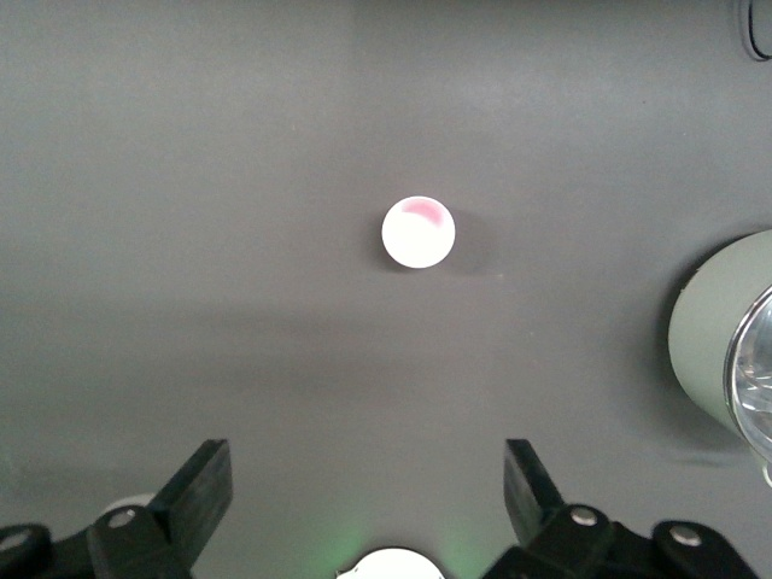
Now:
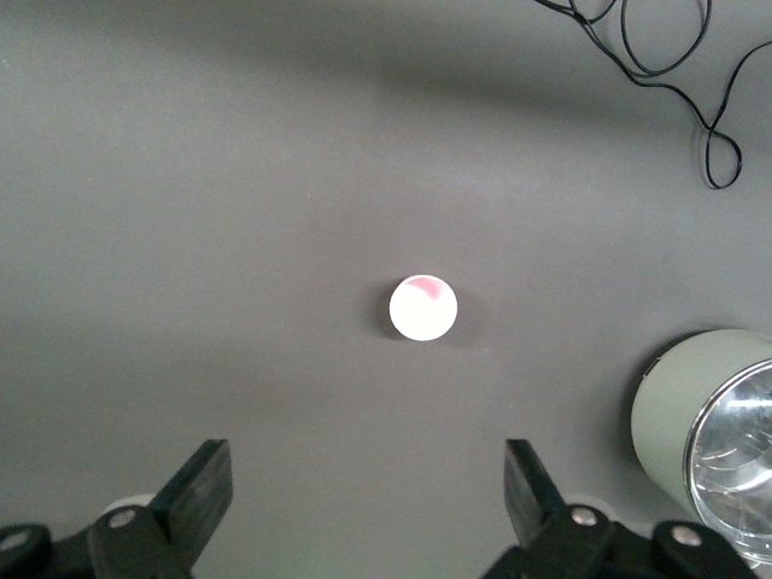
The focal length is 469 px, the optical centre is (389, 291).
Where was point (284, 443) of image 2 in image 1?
[299, 386]
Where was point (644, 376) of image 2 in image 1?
[682, 290]
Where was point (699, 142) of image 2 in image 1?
[739, 5]
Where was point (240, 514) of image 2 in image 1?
[267, 457]
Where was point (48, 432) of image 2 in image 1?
[83, 388]
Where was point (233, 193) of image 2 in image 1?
[217, 135]
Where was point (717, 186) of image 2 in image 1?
[765, 56]
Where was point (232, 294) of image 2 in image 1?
[230, 241]
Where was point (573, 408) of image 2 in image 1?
[601, 331]
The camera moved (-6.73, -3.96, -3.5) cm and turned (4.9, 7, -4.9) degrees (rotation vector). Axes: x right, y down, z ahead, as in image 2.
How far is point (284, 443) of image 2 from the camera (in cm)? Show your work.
Same point in image 1: (299, 386)
Lens distortion: small
With the camera's turn undone = (299, 386) rotated by (-4.9, -7, 4.9) degrees = (225, 421)
Disparity in x = 225 − 284 = -59 px
Pixels from centre = 225 − 389 = -164 px
Depth = (focal length × move right − pixels from centre × move ahead) ÷ disparity = (469 × (-6.73) − (-164) × (-3.5)) ÷ (-59) = (-3156.37 − 574) ÷ (-59) = -3730.37 ÷ (-59) = 63.2 cm
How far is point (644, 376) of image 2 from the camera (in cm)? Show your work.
Same point in image 1: (682, 290)
Lens distortion: small
With the camera's turn undone = (682, 290) rotated by (-4.9, -7, 4.9) degrees = (606, 350)
Disparity in x = 606 − 644 = -38 px
Pixels from centre = 606 − 389 = 217 px
Depth = (focal length × move right − pixels from centre × move ahead) ÷ disparity = (469 × (-6.73) − 217 × (-3.5)) ÷ (-38) = (-3156.37 − (-759.5)) ÷ (-38) = -2396.87 ÷ (-38) = 63.1 cm
